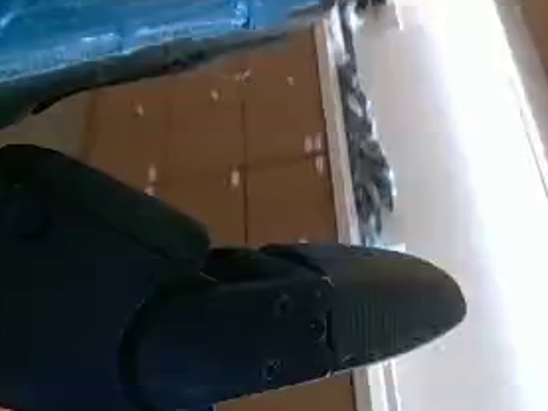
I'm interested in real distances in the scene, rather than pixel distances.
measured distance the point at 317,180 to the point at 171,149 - 1.6 feet
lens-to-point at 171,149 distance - 8.3 feet
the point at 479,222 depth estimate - 8.1 feet
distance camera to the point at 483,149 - 8.7 feet
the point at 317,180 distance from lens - 7.7 feet
